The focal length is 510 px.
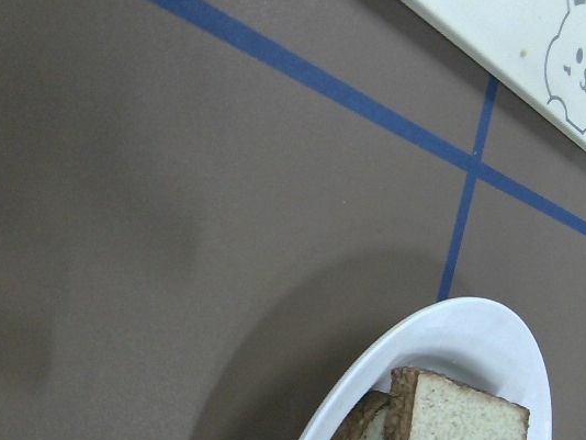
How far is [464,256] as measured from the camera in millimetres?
304

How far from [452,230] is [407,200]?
44mm

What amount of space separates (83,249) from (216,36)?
9.3 centimetres

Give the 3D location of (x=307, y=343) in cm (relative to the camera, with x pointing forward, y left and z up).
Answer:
(23.8, -0.7, -5.8)

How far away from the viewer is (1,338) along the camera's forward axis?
0.164 meters

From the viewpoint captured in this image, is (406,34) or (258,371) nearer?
(258,371)

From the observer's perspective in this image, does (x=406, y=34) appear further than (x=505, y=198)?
No

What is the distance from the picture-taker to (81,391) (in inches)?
7.07

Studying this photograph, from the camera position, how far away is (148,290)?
19.0cm

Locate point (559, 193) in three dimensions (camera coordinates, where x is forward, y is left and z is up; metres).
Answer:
(0.364, -0.193, 0.019)

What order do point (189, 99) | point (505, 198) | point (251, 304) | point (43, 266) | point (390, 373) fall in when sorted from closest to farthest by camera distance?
point (43, 266) → point (189, 99) → point (251, 304) → point (390, 373) → point (505, 198)

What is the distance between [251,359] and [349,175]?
9.6 cm

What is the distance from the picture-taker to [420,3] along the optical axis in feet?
0.829

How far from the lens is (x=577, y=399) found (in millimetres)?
417

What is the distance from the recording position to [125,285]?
0.608ft

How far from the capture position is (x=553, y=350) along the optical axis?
0.383 meters

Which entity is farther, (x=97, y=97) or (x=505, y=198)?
(x=505, y=198)

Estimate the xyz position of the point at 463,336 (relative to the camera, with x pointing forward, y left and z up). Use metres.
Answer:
(0.267, -0.090, -0.062)

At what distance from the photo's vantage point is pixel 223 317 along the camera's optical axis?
0.690ft

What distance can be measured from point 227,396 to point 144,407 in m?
0.036

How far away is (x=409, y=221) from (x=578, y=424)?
0.292 meters

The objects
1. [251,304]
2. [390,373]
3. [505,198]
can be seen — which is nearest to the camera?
[251,304]

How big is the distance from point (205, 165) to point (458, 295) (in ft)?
0.597
